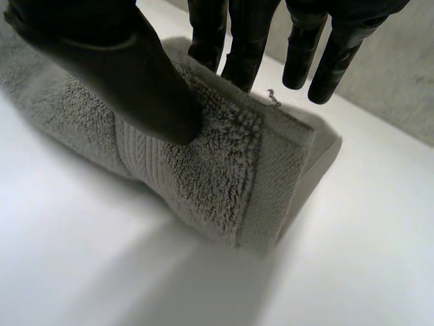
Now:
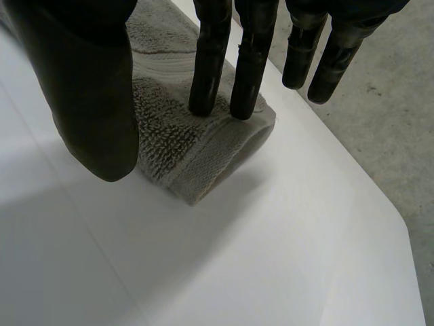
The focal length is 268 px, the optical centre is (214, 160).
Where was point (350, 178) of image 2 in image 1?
[429, 165]
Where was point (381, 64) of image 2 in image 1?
[422, 56]
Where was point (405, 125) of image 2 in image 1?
out of view
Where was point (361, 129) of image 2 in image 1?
[421, 115]
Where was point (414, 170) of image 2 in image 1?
out of view
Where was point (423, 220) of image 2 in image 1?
out of view
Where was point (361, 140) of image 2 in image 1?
[424, 124]
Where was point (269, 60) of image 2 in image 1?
hidden
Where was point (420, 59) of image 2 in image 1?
out of view
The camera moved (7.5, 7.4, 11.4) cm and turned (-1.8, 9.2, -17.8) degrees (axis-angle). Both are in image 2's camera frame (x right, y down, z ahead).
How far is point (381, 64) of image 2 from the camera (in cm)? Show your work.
Same point in image 1: (422, 56)
Lens distortion: small
Without the rotation = (422, 56) rotated by (1.8, -9.2, 17.8) degrees = (382, 114)
Shift in y = 114 - 64 = 50 px
Pixels from centre = 114 - 160 = -46 px
Depth = (focal length · move down - pixels from centre · move ahead) / shift = (268 · 7.4 - (-46) · 11.4) / 50 = (1983.2 - (-524.4)) / 50 = 2507.6 / 50 = 50.2 cm
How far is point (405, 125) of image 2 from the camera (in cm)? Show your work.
Same point in image 1: out of view, so can't triangulate
Depth ≈ 49.2 cm
